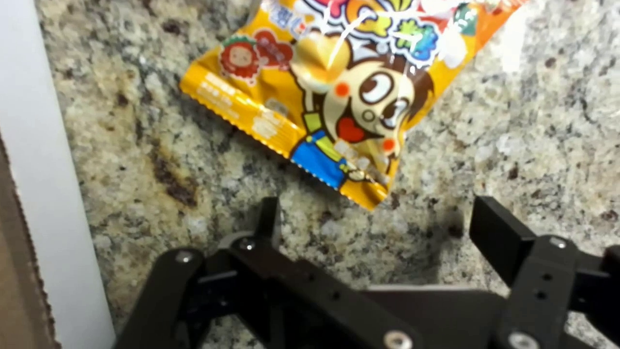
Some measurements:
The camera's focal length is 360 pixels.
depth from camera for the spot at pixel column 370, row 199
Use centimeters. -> Roughly 14.5 cm
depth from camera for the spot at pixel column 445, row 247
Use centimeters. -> Roughly 17.3 cm
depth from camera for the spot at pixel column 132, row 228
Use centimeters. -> Roughly 15.9 cm
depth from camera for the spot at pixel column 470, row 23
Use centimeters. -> Roughly 13.2 cm
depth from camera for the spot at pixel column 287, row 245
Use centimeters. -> Roughly 16.6 cm
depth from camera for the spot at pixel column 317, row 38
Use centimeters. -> Roughly 12.6 cm
